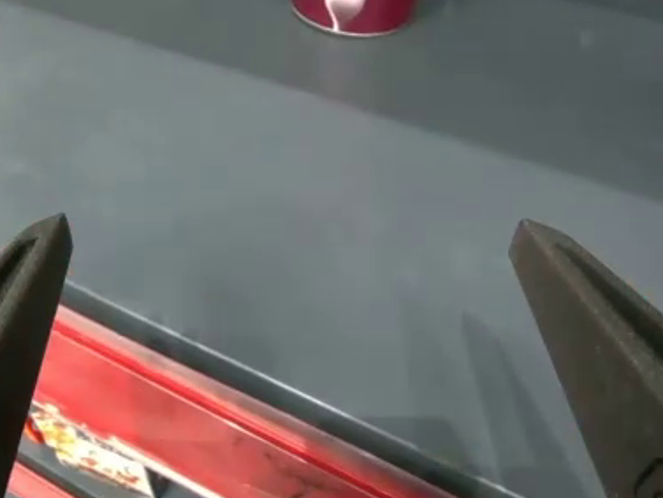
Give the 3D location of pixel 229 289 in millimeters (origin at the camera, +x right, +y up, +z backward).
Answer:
(-35, -14, -193)

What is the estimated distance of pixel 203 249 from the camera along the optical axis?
0.664ft

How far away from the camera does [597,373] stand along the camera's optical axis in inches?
3.95

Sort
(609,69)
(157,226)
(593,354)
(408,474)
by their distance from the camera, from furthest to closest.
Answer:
(609,69)
(157,226)
(408,474)
(593,354)

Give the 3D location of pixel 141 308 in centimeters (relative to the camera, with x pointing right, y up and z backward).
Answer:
(-6.3, -2.0, -18.3)

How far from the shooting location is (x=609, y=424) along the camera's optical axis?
0.10 m

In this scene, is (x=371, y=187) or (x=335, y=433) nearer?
(x=335, y=433)

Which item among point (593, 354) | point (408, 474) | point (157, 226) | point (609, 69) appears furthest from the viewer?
point (609, 69)

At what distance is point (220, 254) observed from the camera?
0.662 feet

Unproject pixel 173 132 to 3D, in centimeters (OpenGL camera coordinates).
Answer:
(-6.7, 4.9, -23.7)

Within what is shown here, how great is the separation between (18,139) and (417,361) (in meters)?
0.18

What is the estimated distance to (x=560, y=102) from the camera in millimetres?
281

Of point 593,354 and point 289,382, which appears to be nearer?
point 593,354

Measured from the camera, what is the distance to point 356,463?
16.2cm

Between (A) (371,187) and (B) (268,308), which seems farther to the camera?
(A) (371,187)

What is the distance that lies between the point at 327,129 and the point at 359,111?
0.78 inches

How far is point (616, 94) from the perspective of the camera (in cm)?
29.1

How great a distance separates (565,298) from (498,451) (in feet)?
0.27

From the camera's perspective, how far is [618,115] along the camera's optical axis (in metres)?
0.28

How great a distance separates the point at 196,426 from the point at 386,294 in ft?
0.25

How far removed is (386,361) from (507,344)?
1.64 inches

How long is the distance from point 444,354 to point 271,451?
0.06m

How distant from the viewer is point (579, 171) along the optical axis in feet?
0.83
